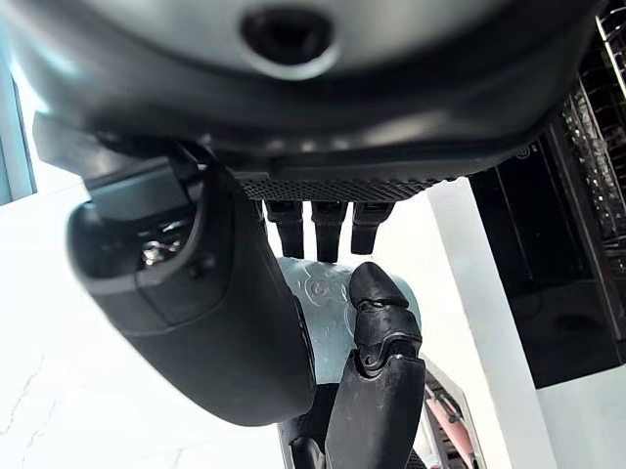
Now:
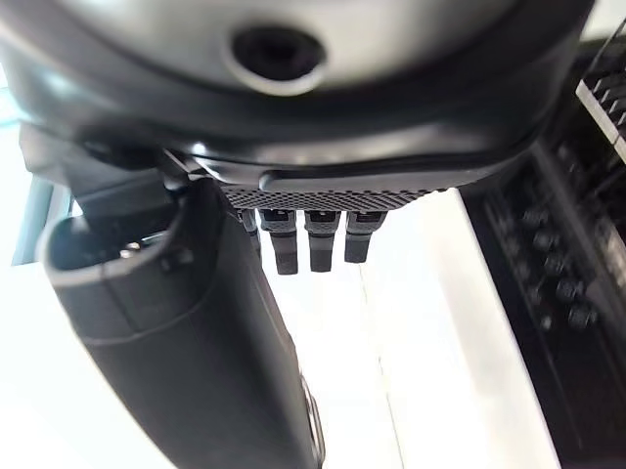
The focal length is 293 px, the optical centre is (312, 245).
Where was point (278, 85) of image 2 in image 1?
moved
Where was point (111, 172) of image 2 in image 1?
moved
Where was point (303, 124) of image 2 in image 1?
moved
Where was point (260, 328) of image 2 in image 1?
on the gripper
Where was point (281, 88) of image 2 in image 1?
moved
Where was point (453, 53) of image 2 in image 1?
on the gripper
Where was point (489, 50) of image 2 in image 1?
on the gripper
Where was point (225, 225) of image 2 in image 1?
on the gripper
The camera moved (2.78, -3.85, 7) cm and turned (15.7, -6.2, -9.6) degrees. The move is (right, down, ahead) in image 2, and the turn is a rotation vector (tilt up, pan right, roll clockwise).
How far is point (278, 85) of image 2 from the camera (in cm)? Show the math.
Match in image 1: it moved, so can't triangulate
Estimated depth ≈ 4.5 cm
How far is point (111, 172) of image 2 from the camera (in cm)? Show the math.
Match in image 1: it moved, so can't triangulate
Estimated depth ≈ 4.8 cm
